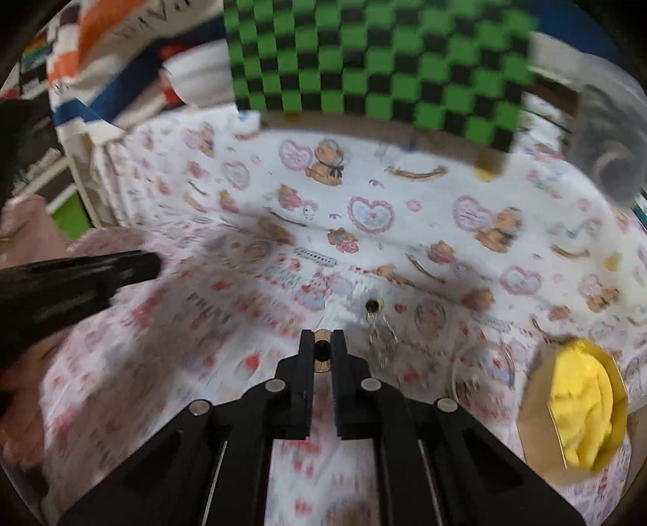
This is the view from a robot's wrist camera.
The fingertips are 4 centimetres off the table.
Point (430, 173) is 11 centimetres above the table.
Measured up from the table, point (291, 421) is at 8 centimetres.
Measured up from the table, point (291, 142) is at 11 centimetres.
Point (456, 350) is 0 centimetres above the table.
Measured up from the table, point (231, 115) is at 13 centimetres.
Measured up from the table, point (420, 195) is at 9 centimetres.
